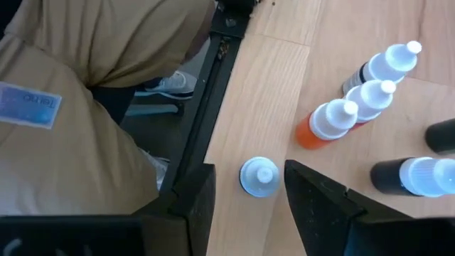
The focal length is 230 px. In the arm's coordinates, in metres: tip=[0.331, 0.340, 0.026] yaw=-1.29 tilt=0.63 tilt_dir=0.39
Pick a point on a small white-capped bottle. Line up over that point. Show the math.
Small white-capped bottle: pixel (372, 94)
Spot straight below the gripper: (251, 170)
Gap right in the image ~ 0.051 m
Gap up in the image ~ 0.029 m
Image right, in the arm's axes = (cos(yaw), sin(yaw)) = (cos(-1.29), sin(-1.29)) = (0.277, -0.961)
Image up, in the arm's axes = (-sin(yaw), cos(yaw)) = (0.961, 0.277)
Move = gap right * image right + gap up * image up = 0.051 * (0.277, -0.961) + 0.029 * (0.961, 0.277) = (0.042, -0.041) m
Target = tip + move = (0.331, 0.340) + (0.042, -0.041) = (0.373, 0.299) m
Length of the move = sqrt(0.042**2 + (-0.041)**2) = 0.059 m
Already lined up (within 0.02 m)? 0.059 >= 0.02, so no
